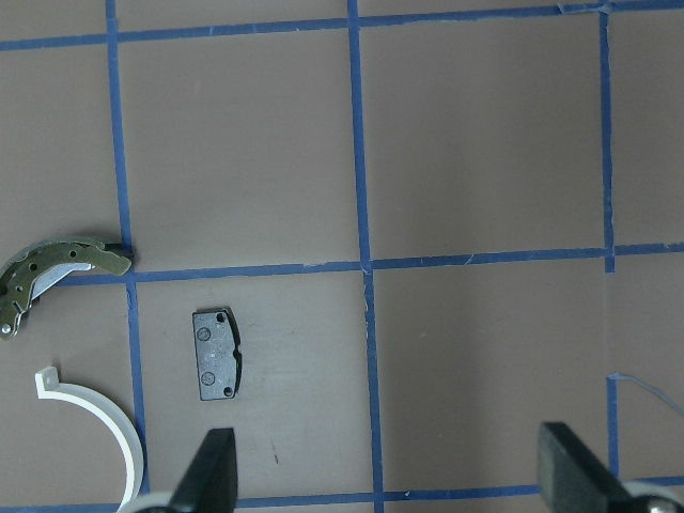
> Depth to pixel [144, 266], please.
0.503 m
> From the camera, how far is pixel [70, 259]?
0.482 m
> How far is pixel [121, 289] from me, looking through this camera?
0.504 m
> Tell me the distance from the viewpoint to pixel [187, 145].
0.496 m
> How far away from the viewer does pixel [451, 263] sit?
0.498 m
> Does the gap between the lens and pixel [387, 107] exceed 0.7 m?
no
